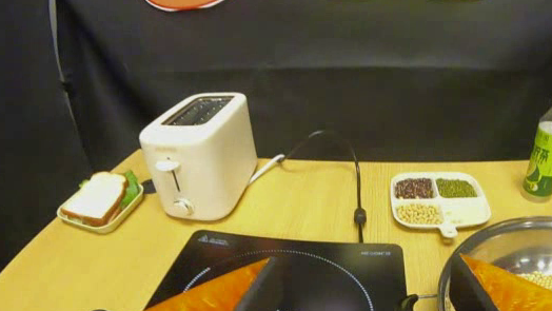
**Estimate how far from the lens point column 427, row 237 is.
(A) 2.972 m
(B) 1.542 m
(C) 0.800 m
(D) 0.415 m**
D

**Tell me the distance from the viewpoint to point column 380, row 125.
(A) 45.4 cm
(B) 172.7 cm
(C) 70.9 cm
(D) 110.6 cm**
C

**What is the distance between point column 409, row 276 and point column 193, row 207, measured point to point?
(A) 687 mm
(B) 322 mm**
B

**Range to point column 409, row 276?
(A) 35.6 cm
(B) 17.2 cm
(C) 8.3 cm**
A

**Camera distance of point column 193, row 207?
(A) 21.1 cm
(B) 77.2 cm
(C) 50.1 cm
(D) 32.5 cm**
C

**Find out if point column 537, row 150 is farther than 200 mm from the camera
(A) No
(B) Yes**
B

